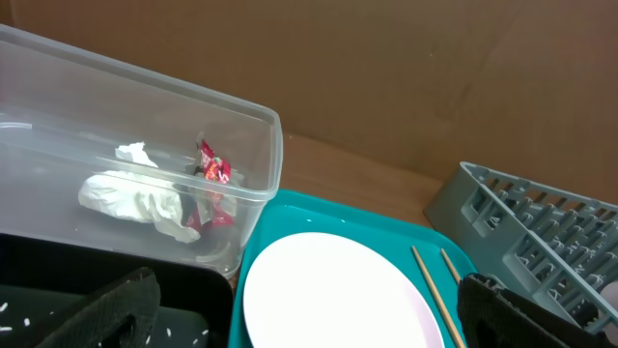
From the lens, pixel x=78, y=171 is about 26 cm away.
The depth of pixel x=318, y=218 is 41 cm.
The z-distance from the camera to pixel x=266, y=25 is 52 cm.
